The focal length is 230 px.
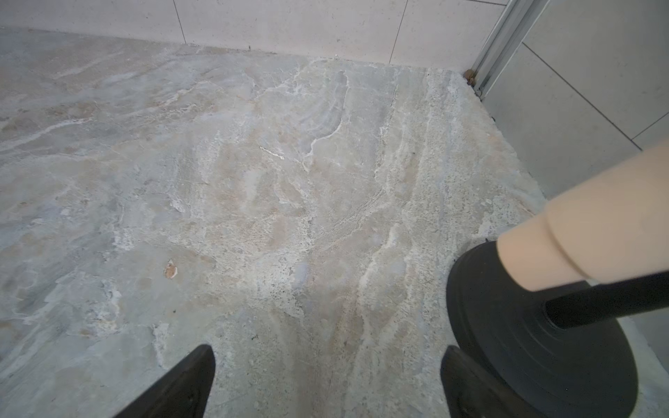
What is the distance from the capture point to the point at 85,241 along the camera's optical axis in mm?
163

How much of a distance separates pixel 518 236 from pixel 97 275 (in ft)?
0.766

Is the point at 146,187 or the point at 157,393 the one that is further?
the point at 146,187

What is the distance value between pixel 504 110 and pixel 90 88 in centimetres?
53.7

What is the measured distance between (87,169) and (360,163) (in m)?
0.236

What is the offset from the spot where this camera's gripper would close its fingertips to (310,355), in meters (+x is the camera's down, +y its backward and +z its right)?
(0.023, -0.049, -0.006)

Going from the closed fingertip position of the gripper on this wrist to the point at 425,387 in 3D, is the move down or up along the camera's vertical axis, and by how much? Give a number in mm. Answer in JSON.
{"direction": "down", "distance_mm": 41}

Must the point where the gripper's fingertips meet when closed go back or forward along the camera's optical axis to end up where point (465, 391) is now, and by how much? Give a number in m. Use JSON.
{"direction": "back", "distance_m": 0.020}

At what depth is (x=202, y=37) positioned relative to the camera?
0.340 metres

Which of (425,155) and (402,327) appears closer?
(402,327)

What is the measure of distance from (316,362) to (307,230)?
0.087 meters

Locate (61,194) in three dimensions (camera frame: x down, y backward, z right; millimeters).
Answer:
(-23, -180, -200)

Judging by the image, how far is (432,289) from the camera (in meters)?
0.174

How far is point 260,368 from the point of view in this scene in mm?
136

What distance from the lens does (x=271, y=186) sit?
20.7 cm

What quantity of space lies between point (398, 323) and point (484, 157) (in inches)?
8.44

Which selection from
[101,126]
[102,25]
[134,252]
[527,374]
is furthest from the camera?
[102,25]

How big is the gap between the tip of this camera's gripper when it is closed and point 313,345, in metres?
0.055

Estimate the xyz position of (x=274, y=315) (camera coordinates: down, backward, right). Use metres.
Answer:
(0.054, -0.152, -0.031)

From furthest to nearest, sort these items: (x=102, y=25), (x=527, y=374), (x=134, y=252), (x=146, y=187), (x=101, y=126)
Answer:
(x=102, y=25)
(x=101, y=126)
(x=146, y=187)
(x=134, y=252)
(x=527, y=374)

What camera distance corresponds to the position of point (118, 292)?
14.8 centimetres

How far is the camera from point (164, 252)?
165 millimetres

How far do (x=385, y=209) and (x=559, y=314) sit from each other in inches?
5.00

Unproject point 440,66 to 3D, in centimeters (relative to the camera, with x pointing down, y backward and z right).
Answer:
(-24.7, -38.8, 19.5)

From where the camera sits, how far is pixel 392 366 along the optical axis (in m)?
0.145

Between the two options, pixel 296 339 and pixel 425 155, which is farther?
pixel 425 155

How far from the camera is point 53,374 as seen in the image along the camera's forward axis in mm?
124
